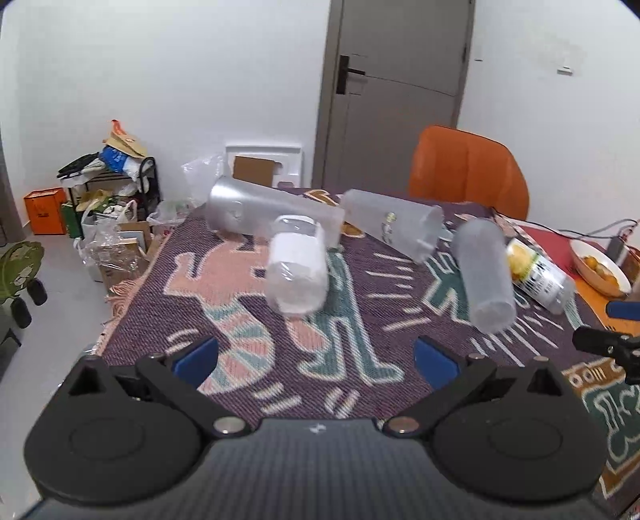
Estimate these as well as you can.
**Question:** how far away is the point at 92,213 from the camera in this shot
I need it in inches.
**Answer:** The point at 92,213 sits about 53.1 in away.

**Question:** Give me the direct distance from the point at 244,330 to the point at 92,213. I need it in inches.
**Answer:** Approximately 65.9 in.

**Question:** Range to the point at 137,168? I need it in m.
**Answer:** About 1.414 m from the camera.

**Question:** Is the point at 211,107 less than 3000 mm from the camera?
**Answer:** yep

